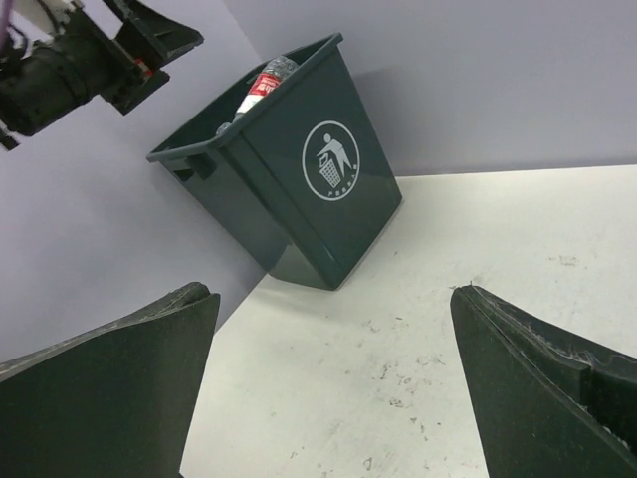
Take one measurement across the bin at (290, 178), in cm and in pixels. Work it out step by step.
Actual size ≈ 42.2 cm
Edge pixels: (234, 84), (367, 247)
Size in pixels = sqrt((367 - 234)^2 + (247 - 84)^2) = 210 px
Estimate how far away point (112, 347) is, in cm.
8.6
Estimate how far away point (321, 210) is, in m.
0.716
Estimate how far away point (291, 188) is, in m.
0.665
